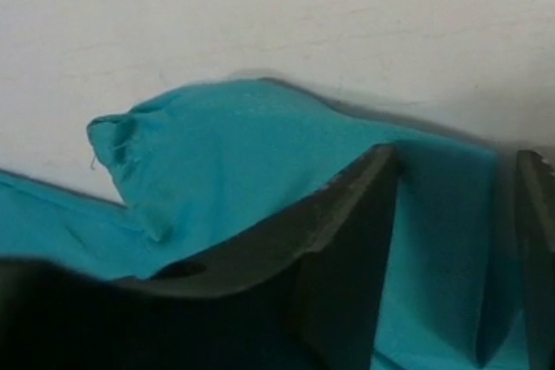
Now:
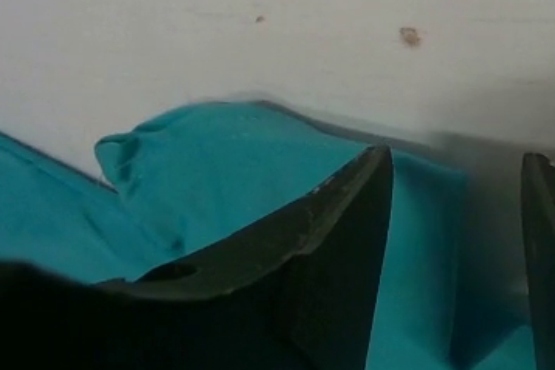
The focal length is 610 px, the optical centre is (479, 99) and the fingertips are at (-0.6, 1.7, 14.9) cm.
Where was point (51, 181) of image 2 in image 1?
[32, 200]
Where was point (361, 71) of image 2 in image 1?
[339, 9]
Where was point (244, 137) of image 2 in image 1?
[238, 114]
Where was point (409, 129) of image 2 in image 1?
[399, 71]
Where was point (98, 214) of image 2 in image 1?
[81, 225]
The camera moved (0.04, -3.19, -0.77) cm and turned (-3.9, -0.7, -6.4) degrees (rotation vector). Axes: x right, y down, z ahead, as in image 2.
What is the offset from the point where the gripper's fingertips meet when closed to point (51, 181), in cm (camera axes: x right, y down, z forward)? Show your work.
Match in image 1: (32, 200)
Lens distortion: small
Corrected for the turn = (32, 200) rotated by (3.9, 0.7, 6.4) degrees = (40, 108)
Disparity in y = 108 - 181 = -73 px
Pixels from centre = 108 - 99 = 9 px
Depth = (focal length * move down - pixels from centre * move ahead) / disparity = (610 * (-3.19) - 9 * (-0.77)) / (-73) = (-1945.9 - (-6.93)) / (-73) = -1938.97 / (-73) = 26.6 cm
Right of the camera: about -18.9 cm
Down from the camera: about 3.7 cm
Offset = (right, down, depth) - fingertips = (-18.9, 3.7, 26.6) - (-0.6, 1.7, 14.9) = (-18.3, 2.0, 11.7) cm
Between the fingers? no
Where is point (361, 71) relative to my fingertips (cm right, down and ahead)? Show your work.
Match in image 1: (339, 9)
Lens distortion: small
Corrected for the turn = (339, 9) rotated by (3.9, 0.7, 6.4) degrees = (358, -48)
Disparity in y = -48 - 71 = -119 px
Pixels from centre = -48 - 99 = -147 px
Depth = (focal length * move down - pixels from centre * move ahead) / disparity = (610 * (-3.19) - (-147) * (-0.77)) / (-119) = (-1945.9 - 113.19) / (-119) = -2059.09 / (-119) = 17.3 cm
Right of the camera = (x - centre x) * depth / focal length = (361 - 479) * 17.3 / 610 = -3.3 cm
Down from the camera = (y - centre y) * depth / focal length = (71 - 99) * 17.3 / 610 = -0.8 cm
Offset = (right, down, depth) - fingertips = (-3.3, -0.8, 17.3) - (-0.6, 1.7, 14.9) = (-2.7, -2.5, 2.4) cm
Between the fingers? no
